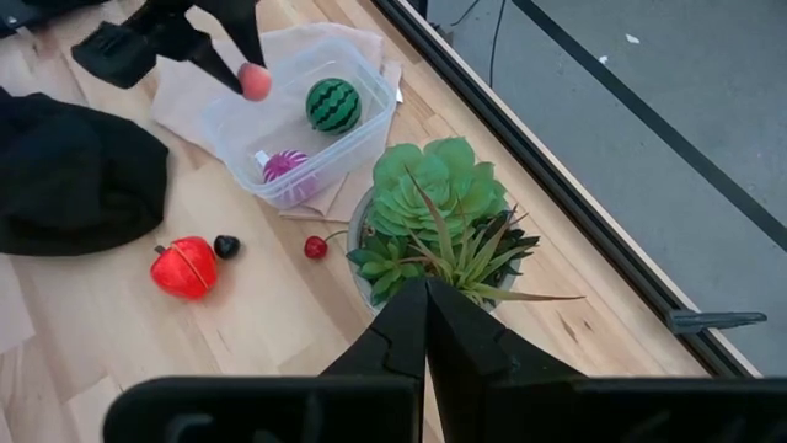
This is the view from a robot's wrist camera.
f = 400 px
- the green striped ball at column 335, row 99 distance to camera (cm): 42
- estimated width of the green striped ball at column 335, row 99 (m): 0.06
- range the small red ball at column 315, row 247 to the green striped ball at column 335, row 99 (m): 0.16
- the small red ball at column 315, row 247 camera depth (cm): 41
